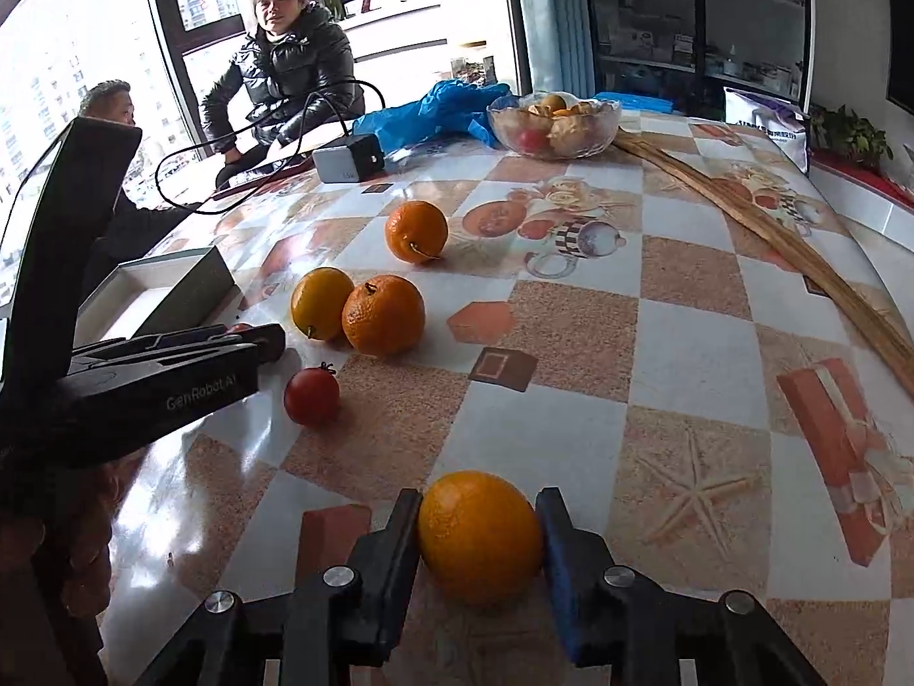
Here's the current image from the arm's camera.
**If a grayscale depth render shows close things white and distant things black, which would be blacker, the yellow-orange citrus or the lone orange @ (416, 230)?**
the lone orange

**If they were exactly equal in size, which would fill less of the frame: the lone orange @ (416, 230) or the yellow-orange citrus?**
the lone orange

